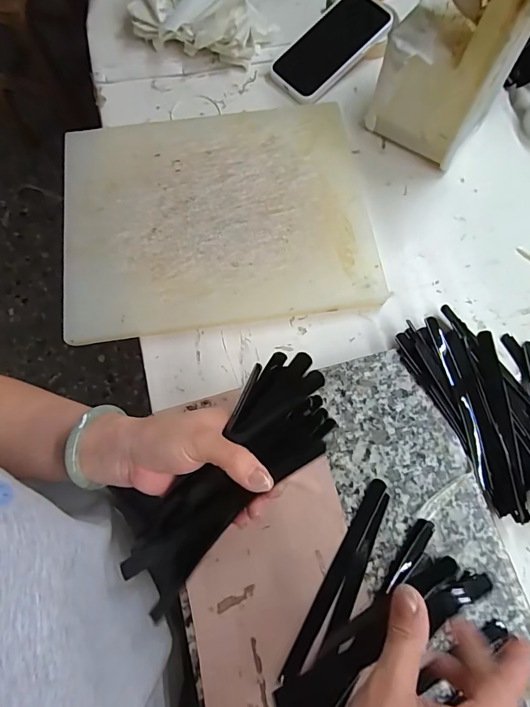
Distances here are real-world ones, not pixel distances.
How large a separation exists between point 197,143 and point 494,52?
320 millimetres

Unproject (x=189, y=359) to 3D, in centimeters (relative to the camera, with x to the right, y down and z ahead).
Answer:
(-8.1, 0.6, 41.8)

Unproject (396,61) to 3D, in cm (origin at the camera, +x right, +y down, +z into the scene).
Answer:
(13.8, -30.7, 40.9)

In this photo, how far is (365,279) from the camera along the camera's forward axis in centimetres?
42.1

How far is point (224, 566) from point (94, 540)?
0.111 metres

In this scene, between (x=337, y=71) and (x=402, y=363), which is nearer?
(x=402, y=363)

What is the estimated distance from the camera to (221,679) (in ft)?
1.005

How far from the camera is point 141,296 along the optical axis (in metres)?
0.416

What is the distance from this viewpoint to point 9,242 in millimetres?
1281

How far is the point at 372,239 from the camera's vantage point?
436 millimetres

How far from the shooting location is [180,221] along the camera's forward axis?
1.455ft

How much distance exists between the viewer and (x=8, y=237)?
1.276 metres

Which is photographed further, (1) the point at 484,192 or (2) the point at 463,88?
(1) the point at 484,192

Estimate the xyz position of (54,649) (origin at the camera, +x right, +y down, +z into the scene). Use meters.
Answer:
(-0.117, 0.165, 0.216)

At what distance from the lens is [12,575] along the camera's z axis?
215 mm

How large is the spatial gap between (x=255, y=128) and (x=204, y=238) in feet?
0.567

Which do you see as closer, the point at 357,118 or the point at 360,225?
the point at 360,225

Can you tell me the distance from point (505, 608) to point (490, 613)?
0.53 inches

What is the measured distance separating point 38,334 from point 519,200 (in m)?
1.247

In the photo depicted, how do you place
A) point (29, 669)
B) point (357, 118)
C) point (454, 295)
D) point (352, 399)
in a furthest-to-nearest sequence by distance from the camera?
point (357, 118), point (454, 295), point (352, 399), point (29, 669)

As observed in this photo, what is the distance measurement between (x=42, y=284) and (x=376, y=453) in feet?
4.076

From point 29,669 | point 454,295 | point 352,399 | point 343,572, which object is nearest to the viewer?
point 29,669

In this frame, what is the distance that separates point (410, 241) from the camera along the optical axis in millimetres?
457
